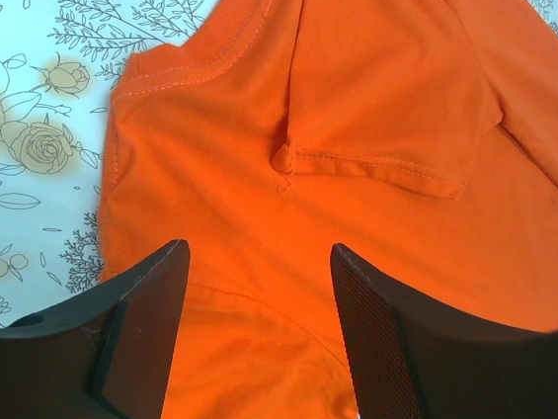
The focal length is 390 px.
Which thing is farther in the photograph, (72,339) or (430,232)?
(430,232)

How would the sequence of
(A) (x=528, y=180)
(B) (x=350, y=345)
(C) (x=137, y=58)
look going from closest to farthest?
(B) (x=350, y=345)
(C) (x=137, y=58)
(A) (x=528, y=180)

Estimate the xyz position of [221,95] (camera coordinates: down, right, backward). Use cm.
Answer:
(-6.4, -3.2, -21.7)

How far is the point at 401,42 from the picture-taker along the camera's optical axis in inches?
10.17

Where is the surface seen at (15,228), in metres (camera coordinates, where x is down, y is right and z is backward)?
(0.010, -0.138, -0.194)

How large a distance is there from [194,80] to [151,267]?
13.2 centimetres

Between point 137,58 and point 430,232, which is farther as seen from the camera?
point 430,232

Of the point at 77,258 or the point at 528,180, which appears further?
the point at 528,180

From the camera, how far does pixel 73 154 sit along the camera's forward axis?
0.200 meters

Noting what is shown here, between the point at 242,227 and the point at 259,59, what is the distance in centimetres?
10.0

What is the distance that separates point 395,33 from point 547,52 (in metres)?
0.141

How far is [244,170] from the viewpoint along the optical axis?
0.751ft

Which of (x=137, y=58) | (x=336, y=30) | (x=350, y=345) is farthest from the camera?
(x=336, y=30)

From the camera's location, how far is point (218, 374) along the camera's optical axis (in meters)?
0.240

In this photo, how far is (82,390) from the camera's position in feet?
0.209

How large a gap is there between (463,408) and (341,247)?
8.4 centimetres

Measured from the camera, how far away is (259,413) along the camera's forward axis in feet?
0.825

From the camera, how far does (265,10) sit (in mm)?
223

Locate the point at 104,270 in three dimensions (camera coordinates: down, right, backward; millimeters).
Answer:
(33, -96, -207)

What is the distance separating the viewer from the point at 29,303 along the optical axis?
0.659 feet

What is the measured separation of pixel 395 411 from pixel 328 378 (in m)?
0.203

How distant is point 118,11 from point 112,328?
18.7cm

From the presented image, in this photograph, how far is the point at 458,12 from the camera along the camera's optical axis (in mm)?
272
